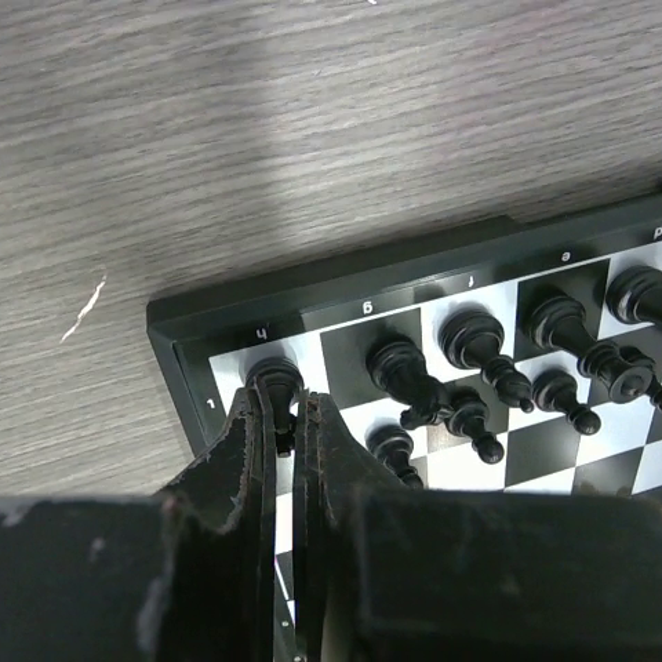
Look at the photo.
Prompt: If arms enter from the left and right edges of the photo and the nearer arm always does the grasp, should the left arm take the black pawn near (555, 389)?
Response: No.

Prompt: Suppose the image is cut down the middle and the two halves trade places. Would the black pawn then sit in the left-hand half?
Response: Yes.

